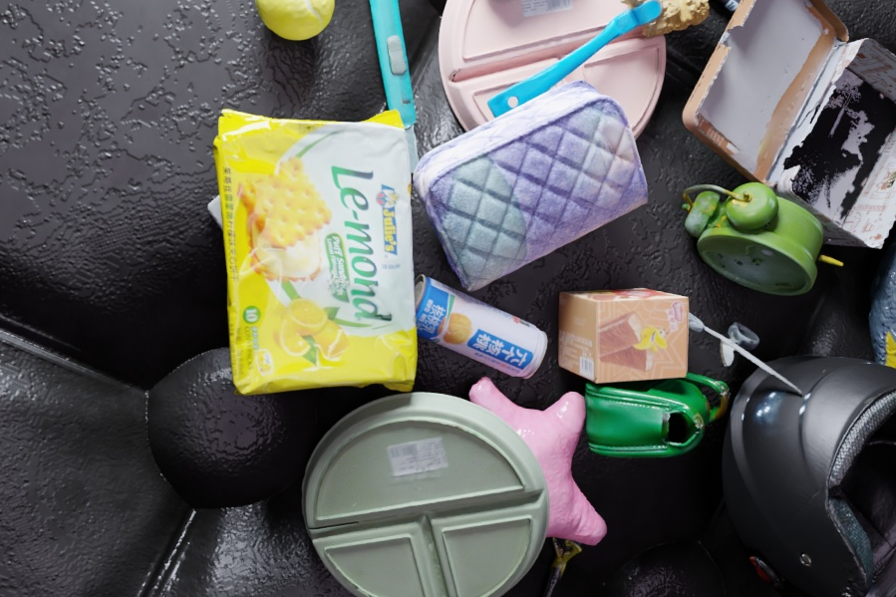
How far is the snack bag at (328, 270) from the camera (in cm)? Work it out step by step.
Edges: (316, 120), (316, 388)
Actual size ≈ 22.7 cm
Apparent size = 388 - 120 = 268 px
Focal length ≈ 910 px
Depth = focal length · actual size / apparent size = 910 · 22.7 / 268 = 77.1 cm
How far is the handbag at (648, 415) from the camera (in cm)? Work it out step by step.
Edges: (585, 424), (726, 411)
Actual size ≈ 13.5 cm
Apparent size = √((726 - 585)² + (424 - 411)²) = 142 px
Depth = focal length · actual size / apparent size = 910 · 13.5 / 142 = 86.5 cm
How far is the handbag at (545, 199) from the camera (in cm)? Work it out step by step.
Edges: (435, 230), (631, 131)
Actual size ≈ 19.6 cm
Apparent size = √((631 - 435)² + (230 - 131)²) = 220 px
Depth = focal length · actual size / apparent size = 910 · 19.6 / 220 = 81.1 cm
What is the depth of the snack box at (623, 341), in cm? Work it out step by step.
Edges: (558, 333), (689, 333)
Actual size ≈ 12.5 cm
Apparent size = 689 - 558 = 131 px
Depth = focal length · actual size / apparent size = 910 · 12.5 / 131 = 86.8 cm
